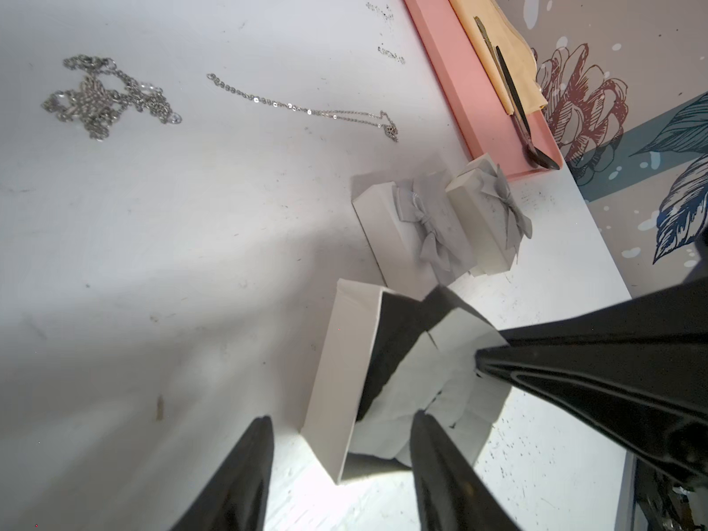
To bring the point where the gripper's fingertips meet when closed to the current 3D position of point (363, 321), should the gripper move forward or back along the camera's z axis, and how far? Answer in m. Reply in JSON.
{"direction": "forward", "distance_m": 0.026}

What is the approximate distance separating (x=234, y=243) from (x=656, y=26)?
0.717 metres

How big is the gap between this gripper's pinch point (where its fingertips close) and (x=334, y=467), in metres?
0.030

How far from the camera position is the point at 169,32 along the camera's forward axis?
156mm

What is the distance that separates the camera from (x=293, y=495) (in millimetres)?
131

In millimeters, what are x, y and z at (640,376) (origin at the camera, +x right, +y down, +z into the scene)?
(87, 31, 94)

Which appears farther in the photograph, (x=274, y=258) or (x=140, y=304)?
(x=274, y=258)

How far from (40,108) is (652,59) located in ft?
2.492

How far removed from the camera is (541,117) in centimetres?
49.6

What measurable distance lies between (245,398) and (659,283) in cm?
76.4

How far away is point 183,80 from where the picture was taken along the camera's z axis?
153mm

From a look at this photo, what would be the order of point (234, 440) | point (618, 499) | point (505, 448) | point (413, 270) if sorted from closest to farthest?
point (234, 440), point (413, 270), point (505, 448), point (618, 499)

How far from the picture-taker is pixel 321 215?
184mm

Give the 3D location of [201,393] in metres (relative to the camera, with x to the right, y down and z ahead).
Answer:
(-0.063, 0.049, 0.121)

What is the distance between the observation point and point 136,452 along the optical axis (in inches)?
4.09

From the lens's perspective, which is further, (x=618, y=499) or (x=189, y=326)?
(x=618, y=499)

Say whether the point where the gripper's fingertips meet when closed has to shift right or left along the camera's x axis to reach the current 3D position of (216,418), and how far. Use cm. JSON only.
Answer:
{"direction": "left", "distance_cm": 5.3}

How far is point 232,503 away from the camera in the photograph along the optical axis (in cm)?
6.3

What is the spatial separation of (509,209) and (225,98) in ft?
0.736

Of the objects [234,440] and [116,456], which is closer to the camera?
[116,456]

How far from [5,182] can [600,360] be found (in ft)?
0.704

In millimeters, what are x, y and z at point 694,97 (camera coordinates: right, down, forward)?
(526, -245, 479)

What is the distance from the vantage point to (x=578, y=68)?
0.559m

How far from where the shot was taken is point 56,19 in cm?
12.5

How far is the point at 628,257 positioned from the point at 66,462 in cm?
80.7

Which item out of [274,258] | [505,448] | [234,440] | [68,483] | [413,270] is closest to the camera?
[68,483]

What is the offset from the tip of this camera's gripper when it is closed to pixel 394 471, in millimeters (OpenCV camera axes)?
(21, 33, 32)
